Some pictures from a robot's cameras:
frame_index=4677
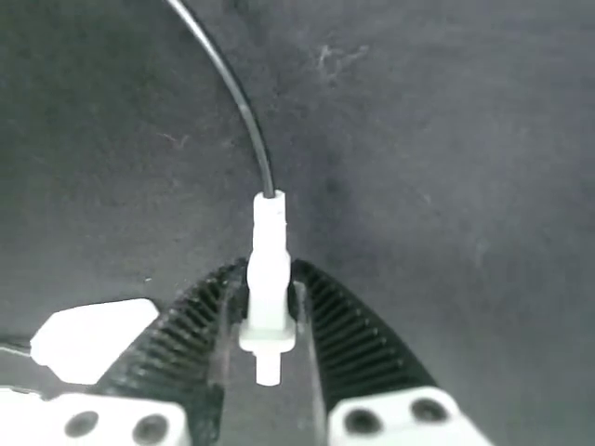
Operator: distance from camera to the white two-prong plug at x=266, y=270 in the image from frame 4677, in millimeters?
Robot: 114
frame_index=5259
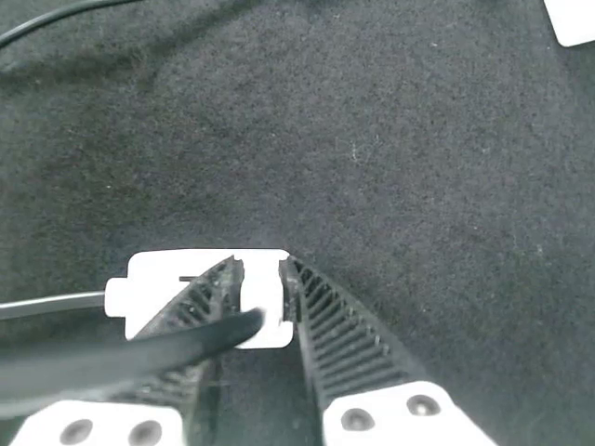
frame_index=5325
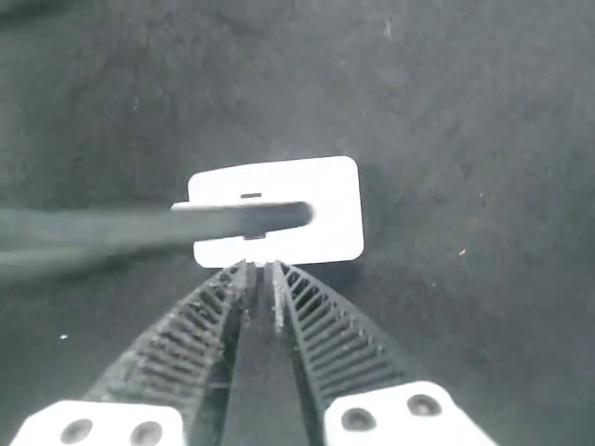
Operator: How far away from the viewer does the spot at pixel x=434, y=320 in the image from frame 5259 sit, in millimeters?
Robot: 146
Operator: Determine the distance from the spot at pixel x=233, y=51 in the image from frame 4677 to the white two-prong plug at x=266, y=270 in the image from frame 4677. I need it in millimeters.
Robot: 60
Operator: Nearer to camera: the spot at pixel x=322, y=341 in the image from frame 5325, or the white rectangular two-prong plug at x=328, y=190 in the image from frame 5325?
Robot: spot at pixel x=322, y=341 in the image from frame 5325
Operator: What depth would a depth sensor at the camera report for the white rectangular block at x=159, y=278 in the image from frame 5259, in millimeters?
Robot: 126
